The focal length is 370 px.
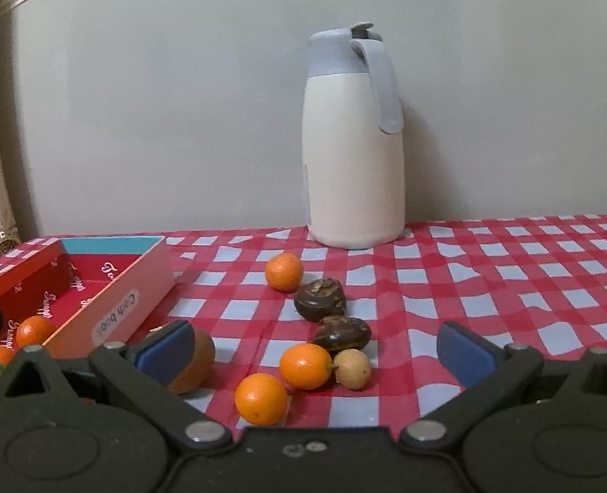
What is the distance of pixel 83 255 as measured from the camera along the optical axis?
16.02 inches

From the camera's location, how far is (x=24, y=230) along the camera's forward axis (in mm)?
680

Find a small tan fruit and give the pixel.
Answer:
(353, 369)

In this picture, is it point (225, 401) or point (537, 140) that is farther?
point (537, 140)

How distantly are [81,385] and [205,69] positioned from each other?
55.7 cm

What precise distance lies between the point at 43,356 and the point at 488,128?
0.586m

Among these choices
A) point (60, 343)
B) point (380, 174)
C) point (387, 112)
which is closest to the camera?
point (60, 343)

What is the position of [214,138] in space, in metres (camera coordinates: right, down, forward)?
(-0.142, -0.171, 0.568)

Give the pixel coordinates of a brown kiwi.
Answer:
(198, 362)

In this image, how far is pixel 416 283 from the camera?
14.17 inches

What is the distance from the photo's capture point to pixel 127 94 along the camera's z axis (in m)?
0.559

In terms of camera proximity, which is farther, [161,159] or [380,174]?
[161,159]

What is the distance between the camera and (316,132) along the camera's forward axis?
1.382 feet

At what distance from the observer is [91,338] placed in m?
0.248

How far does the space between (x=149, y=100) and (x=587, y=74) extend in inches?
28.94

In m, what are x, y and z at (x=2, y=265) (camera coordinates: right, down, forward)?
(-0.519, 0.036, 0.491)

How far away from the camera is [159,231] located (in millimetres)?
641

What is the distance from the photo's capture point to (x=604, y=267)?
32.6 cm

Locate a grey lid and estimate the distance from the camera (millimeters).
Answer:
[335, 54], 381 millimeters

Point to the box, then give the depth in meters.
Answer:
(125,301), 0.300 meters

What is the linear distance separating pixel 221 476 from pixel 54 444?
0.030 m
